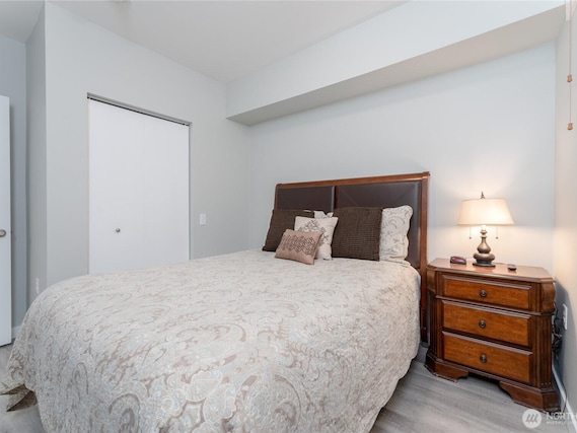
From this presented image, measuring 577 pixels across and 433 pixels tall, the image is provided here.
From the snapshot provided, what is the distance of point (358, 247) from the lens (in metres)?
2.26

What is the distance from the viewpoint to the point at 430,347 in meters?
2.05

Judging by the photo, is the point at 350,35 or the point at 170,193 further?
the point at 170,193

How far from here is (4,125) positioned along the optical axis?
2.43m

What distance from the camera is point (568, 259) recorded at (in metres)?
1.64

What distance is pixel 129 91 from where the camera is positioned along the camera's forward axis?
8.59 ft

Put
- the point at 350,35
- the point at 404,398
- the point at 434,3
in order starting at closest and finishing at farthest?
the point at 404,398
the point at 434,3
the point at 350,35

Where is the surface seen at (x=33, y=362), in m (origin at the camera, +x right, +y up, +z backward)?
(-1.19, -0.68, -1.33)

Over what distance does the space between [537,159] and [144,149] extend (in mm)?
3327

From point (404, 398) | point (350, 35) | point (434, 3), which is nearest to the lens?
point (404, 398)

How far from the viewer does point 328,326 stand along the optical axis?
1.11 metres

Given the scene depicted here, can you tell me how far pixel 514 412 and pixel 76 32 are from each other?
4006 mm

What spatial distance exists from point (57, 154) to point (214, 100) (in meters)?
1.73

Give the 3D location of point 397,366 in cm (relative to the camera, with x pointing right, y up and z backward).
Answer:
(62, -85, -160)

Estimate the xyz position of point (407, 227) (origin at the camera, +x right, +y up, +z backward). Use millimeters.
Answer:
(970, -91, -2300)

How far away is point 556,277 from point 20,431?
10.9 ft

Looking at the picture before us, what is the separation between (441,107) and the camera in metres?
2.38

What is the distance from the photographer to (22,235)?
105 inches

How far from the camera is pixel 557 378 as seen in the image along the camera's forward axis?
1.78 m

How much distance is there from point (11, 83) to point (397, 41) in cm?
338

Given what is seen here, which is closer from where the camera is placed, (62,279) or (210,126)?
(62,279)

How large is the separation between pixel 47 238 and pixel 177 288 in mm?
1500

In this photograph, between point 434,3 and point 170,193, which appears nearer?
point 434,3
